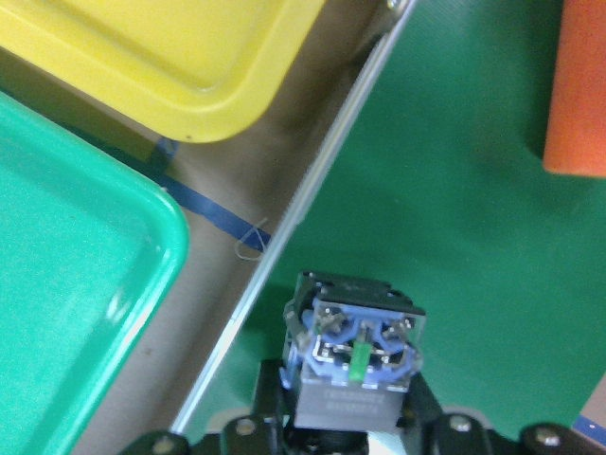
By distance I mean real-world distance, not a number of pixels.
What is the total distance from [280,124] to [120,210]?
0.291ft

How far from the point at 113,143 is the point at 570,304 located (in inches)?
8.48

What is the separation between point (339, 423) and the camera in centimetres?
13.0

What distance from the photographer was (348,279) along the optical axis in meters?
0.154

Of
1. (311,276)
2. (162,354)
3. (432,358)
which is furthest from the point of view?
(162,354)

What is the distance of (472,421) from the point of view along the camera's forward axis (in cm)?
11.2

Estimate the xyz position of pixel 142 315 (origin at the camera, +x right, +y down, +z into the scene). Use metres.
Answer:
(-0.074, 0.040, 0.200)

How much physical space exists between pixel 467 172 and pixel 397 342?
7.2 cm

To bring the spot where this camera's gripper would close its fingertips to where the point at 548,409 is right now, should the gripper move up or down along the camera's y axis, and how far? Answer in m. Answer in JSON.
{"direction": "down", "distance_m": 0.020}

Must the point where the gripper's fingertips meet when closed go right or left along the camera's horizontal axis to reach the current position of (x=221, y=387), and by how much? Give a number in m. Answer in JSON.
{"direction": "left", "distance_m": 0.044}

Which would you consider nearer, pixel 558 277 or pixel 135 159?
pixel 558 277

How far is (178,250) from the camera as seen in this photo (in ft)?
0.649

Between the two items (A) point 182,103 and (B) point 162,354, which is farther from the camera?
(B) point 162,354

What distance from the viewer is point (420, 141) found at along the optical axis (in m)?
0.161

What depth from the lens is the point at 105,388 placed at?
0.672ft

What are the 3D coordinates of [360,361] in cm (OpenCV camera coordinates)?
(1.6, 3.9, 12.8)

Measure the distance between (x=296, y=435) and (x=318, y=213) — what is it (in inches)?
2.93

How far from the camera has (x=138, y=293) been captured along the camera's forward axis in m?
0.204

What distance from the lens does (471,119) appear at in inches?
6.37

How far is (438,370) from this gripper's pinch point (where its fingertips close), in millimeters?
46

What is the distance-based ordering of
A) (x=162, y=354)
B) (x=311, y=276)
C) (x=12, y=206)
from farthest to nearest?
(x=162, y=354) → (x=12, y=206) → (x=311, y=276)

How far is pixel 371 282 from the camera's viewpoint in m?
0.156

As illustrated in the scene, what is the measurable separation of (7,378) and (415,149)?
22.6 cm

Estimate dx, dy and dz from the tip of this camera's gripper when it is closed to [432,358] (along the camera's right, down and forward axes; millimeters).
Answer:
(39, -5, 16)

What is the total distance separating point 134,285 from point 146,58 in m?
0.106

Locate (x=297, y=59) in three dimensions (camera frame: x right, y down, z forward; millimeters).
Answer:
(-4, -82, 216)

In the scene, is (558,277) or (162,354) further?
(162,354)
